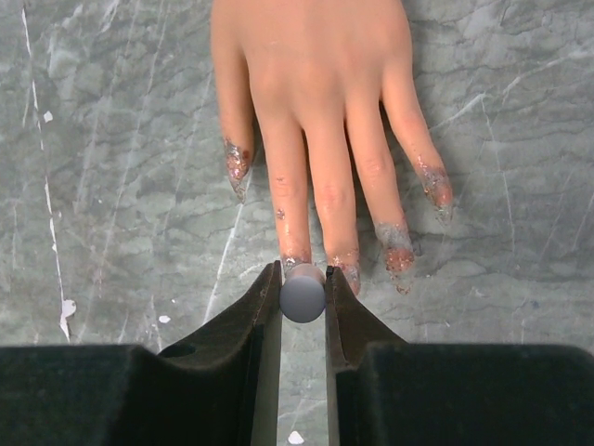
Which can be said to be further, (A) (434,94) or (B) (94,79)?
(B) (94,79)

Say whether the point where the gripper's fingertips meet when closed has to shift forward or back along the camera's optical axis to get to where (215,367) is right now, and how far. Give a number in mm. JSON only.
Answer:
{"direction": "back", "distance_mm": 93}

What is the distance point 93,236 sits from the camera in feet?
0.86

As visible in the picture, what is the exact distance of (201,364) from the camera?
61 millimetres

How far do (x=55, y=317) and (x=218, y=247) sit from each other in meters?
0.15

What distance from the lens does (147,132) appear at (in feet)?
0.75

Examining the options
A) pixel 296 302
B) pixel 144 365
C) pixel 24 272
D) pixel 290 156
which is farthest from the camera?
pixel 24 272

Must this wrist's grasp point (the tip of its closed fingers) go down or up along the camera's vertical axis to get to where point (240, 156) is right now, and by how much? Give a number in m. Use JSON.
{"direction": "up", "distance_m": 0.049}

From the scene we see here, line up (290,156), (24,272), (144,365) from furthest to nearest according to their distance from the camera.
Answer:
(24,272), (290,156), (144,365)

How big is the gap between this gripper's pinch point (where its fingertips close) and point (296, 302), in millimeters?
22

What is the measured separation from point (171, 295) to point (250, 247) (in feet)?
0.21

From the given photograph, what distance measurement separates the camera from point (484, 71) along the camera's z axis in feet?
0.53

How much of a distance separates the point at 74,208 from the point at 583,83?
11.03 inches

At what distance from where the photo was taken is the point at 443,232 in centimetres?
18.1

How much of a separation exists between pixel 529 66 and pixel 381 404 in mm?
170

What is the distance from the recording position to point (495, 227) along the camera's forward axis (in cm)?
17.3

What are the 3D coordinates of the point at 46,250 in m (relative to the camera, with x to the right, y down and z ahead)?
(-0.168, 0.018, 0.279)

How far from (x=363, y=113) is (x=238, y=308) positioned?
99 millimetres

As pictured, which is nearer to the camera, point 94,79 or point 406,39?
point 406,39

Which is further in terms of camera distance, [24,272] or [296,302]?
[24,272]

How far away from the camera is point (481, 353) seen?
3.2cm

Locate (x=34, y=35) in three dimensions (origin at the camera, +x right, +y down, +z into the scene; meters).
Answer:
(-0.154, -0.110, 0.244)

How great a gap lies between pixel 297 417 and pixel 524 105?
0.657ft

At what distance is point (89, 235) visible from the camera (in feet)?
0.86

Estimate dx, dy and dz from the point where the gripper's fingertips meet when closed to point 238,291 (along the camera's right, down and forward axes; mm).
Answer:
(-35, 20, 80)

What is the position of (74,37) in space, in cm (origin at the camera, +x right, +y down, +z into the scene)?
(-12.6, -10.5, 23.4)

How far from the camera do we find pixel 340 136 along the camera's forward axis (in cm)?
16.7
